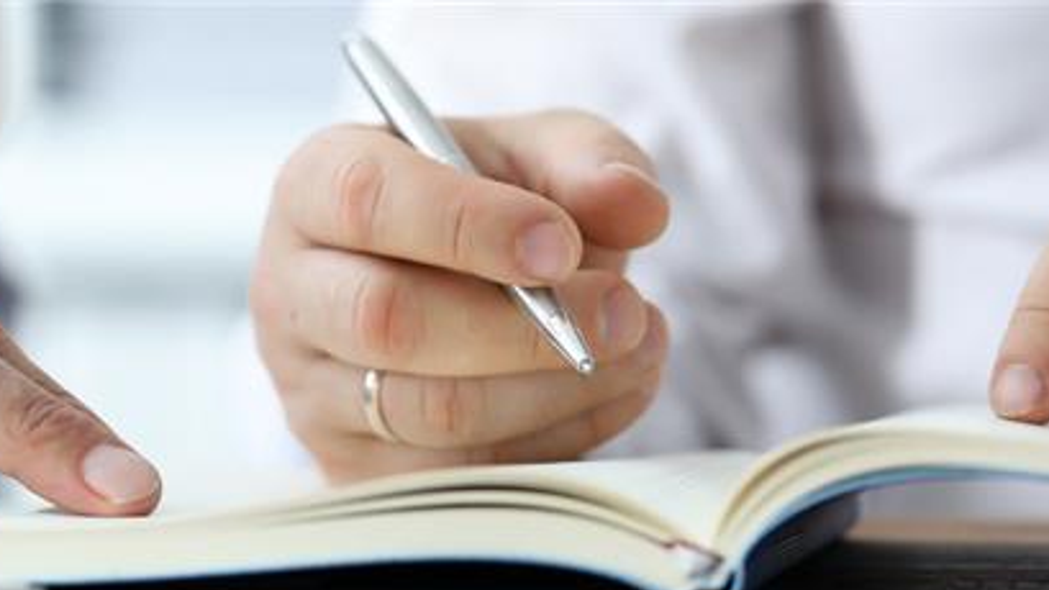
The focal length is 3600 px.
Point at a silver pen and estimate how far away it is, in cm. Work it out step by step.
Pixel: (452, 155)
Edge pixels: (352, 34), (588, 373)
Apparent span = √((588 − 352)² + (373 − 34)²) = 413 px
Physical span ≈ 9.5 cm
Distance from the camera = focal length × physical span ÷ apparent span = 3600 × 9.5 ÷ 413 = 82.8 cm
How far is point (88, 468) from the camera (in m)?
0.745
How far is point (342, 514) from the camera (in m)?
0.686
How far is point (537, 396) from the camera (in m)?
0.867
